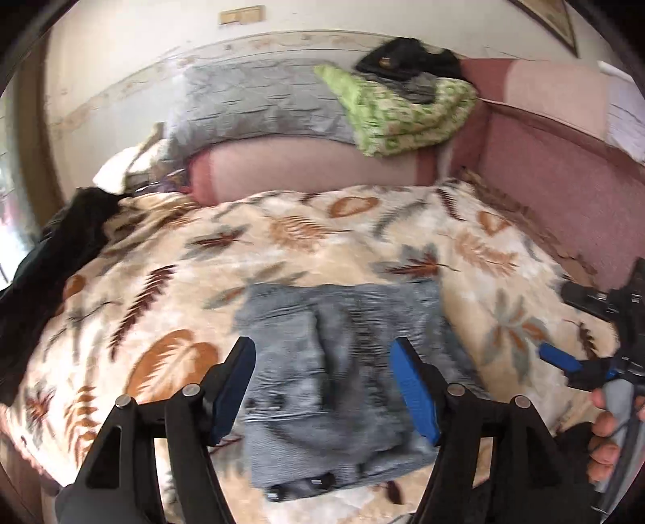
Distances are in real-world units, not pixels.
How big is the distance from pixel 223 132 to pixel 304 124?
234 mm

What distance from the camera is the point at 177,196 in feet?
2.081

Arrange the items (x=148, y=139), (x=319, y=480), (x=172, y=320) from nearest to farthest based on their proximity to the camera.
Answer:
(x=319, y=480) < (x=172, y=320) < (x=148, y=139)

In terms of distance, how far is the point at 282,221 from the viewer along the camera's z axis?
51.0 cm

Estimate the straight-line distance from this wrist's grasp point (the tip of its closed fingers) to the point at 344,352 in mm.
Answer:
85

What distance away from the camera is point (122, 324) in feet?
0.957

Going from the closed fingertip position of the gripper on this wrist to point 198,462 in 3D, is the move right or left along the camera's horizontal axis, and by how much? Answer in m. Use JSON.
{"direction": "left", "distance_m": 0.030}

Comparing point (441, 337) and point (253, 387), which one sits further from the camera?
point (441, 337)

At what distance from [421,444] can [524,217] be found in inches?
26.90

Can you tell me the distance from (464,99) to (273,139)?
63.3cm

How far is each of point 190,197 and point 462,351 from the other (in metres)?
0.783

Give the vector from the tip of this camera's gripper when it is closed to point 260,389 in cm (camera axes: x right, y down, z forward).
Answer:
(-5.1, 6.0, 5.9)

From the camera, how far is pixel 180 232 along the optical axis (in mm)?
519

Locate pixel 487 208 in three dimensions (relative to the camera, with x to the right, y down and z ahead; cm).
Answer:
(47.9, -19.7, 57.7)

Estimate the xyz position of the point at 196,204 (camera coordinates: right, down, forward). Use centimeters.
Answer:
(-37.9, -21.9, 65.7)

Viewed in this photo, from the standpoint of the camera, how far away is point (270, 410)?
6.85 inches

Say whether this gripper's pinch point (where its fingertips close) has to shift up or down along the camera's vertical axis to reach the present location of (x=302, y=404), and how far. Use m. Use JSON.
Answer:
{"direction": "down", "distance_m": 0.065}

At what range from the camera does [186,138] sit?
0.560 m

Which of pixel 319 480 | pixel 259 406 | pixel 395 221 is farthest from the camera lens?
pixel 395 221

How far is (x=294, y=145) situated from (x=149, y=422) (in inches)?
28.26

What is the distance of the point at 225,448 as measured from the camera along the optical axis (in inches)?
7.05

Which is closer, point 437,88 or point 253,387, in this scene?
point 253,387

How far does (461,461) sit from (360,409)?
0.148m

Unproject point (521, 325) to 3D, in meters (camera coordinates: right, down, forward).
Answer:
(0.290, 0.070, 0.265)

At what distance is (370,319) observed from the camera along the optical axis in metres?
0.246

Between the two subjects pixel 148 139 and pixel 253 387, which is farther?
pixel 148 139

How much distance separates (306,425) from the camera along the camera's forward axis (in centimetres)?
16.4
